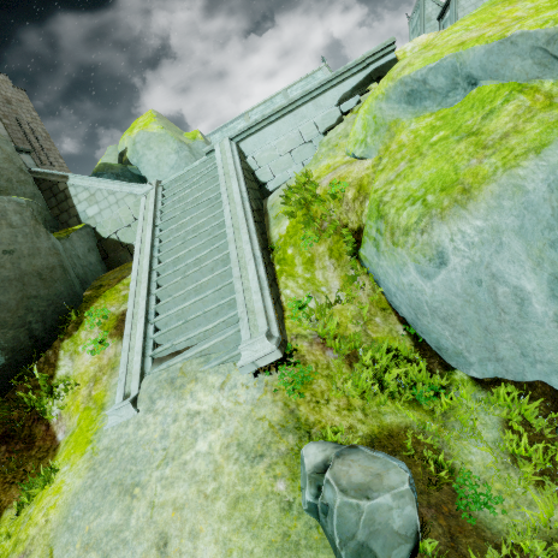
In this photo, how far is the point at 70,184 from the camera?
11629mm

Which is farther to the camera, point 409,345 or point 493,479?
point 409,345

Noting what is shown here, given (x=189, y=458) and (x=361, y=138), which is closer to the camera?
(x=189, y=458)

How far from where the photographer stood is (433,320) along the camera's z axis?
5561 mm

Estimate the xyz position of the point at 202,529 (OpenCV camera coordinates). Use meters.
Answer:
(-0.88, 2.91, 4.74)

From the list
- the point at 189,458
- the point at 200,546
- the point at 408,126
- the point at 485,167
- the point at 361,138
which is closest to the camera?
the point at 200,546

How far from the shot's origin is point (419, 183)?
19.6 ft

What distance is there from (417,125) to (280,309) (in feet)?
14.8

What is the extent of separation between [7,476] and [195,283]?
441 centimetres

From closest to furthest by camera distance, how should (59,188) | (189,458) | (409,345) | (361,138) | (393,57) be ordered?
(189,458) < (409,345) < (361,138) < (393,57) < (59,188)

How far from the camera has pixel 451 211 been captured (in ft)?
16.8

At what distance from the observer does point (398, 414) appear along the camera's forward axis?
5.38 m

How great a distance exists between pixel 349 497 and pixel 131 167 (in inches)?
757

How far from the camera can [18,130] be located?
86.7 ft

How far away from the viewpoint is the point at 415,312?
5.88m

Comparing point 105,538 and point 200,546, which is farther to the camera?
point 105,538

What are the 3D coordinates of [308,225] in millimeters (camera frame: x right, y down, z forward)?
(630, -1133, 7930)

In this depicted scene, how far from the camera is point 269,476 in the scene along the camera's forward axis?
16.3ft

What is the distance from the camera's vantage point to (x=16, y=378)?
26.3 ft

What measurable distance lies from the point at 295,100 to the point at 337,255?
18.4 ft

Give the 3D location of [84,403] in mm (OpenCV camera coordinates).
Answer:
(-3530, 2248, 7375)

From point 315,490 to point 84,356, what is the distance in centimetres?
589

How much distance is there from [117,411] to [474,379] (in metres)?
5.65
